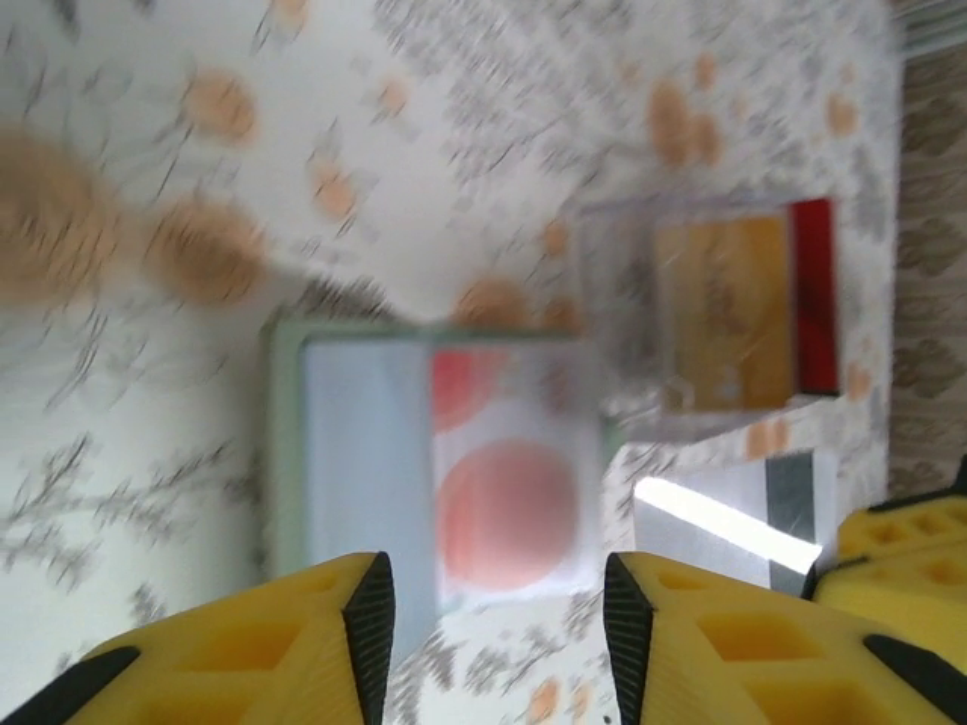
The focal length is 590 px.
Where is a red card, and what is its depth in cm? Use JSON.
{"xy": [815, 295], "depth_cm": 25.9}
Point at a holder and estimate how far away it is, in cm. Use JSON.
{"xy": [364, 455], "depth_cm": 16.8}
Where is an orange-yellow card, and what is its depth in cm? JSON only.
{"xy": [726, 310], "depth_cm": 26.4}
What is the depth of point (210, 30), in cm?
15.5
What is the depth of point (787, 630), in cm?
6.6
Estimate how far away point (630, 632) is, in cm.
7.8
